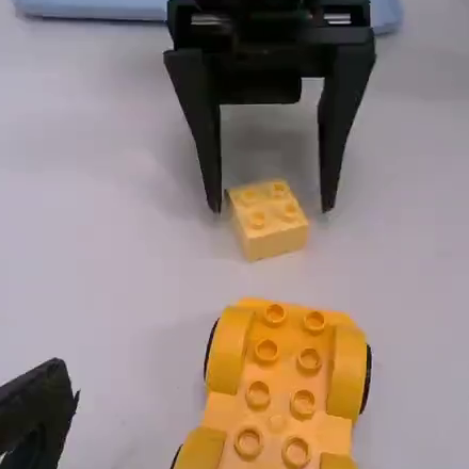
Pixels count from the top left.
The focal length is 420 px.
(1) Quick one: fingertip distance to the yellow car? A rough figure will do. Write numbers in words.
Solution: Six centimetres
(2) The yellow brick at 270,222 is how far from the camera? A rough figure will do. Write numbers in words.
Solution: Twenty-one centimetres
